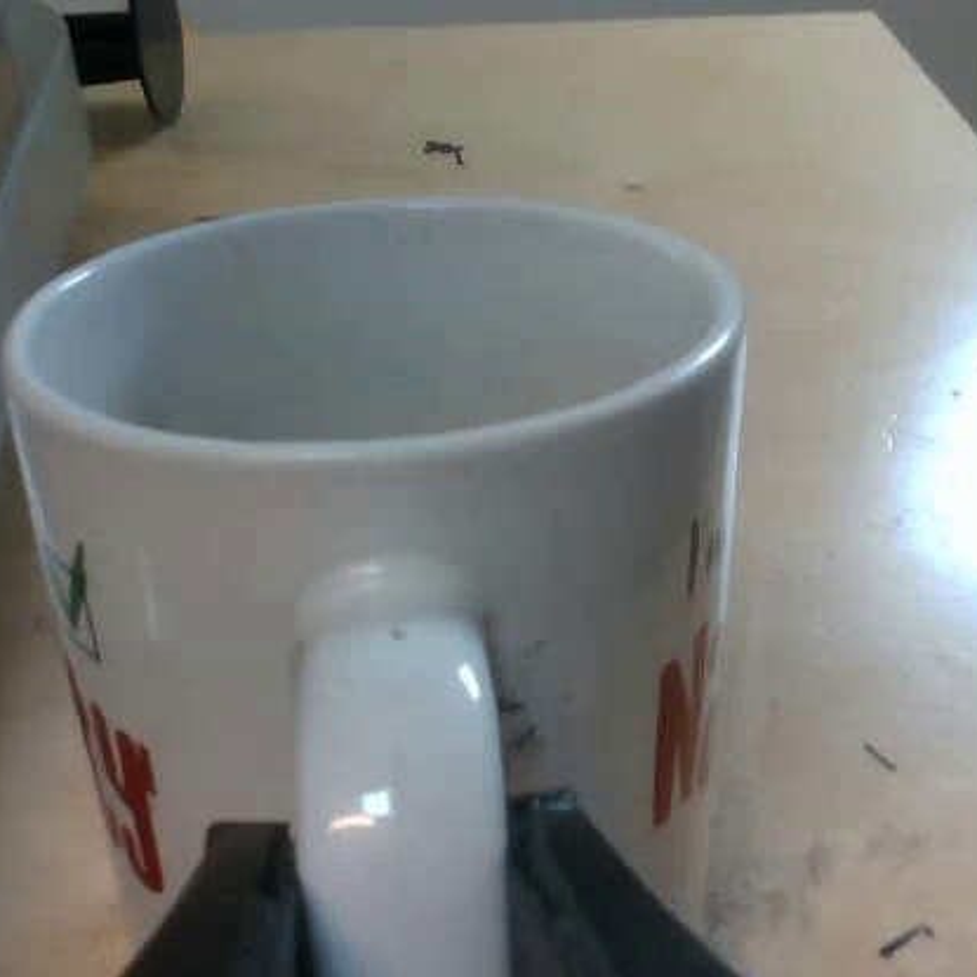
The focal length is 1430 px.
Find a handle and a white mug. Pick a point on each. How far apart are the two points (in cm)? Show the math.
Handle: at (399, 730), depth ~ 10.8 cm
White mug: at (382, 464), depth ~ 12.5 cm
Difference across the image ~ 2.2 cm
Depth difference = 12.5 - 10.8 = 1.7 cm
Total distance = sqrt(difference across the image**2 + depth difference**2) = sqrt(2.2**2 + 1.7**2) = 2.8 cm
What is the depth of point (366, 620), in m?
0.123
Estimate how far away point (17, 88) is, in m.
0.328
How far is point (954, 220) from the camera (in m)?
0.393
